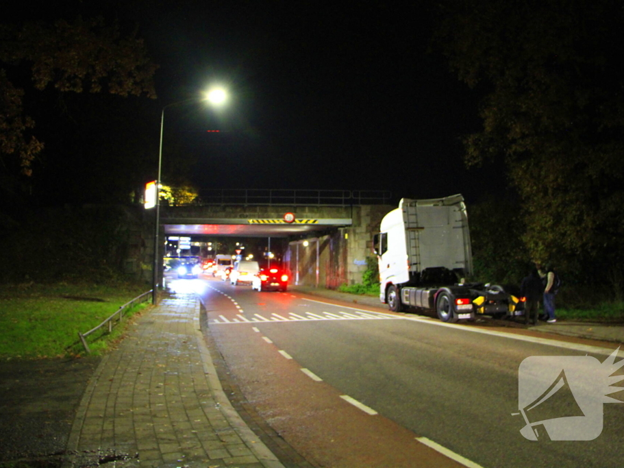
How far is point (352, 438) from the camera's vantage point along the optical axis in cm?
615

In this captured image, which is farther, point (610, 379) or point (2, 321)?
point (2, 321)

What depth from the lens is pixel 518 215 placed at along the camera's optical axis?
24.5 meters

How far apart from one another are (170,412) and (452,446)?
131 inches

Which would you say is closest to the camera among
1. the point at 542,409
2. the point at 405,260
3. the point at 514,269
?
the point at 542,409

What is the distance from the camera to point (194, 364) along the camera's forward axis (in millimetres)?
10245

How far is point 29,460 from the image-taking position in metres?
5.13

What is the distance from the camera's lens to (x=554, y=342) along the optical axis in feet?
43.0

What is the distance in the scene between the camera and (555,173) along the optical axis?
1732cm

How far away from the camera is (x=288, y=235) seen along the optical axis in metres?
53.5

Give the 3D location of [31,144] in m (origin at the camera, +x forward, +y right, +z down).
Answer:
(13.91, -6.77, -2.15)

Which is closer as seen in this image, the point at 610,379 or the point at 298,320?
the point at 610,379

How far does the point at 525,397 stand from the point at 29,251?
30629 millimetres

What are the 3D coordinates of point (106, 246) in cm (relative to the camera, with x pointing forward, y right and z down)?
(3472, -1239, 75)

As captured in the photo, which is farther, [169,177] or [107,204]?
[169,177]

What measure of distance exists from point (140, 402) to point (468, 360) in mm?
6149

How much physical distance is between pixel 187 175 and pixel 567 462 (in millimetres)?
54162

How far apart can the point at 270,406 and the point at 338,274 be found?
3200 cm

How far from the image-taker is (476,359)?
35.4 feet

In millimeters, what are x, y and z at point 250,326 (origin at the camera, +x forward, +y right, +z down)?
(17640, -1897, 2851)

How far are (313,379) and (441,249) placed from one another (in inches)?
473

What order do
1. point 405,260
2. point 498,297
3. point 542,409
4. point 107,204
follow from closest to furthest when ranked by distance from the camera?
point 542,409, point 498,297, point 405,260, point 107,204

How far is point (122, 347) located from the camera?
11.9 metres
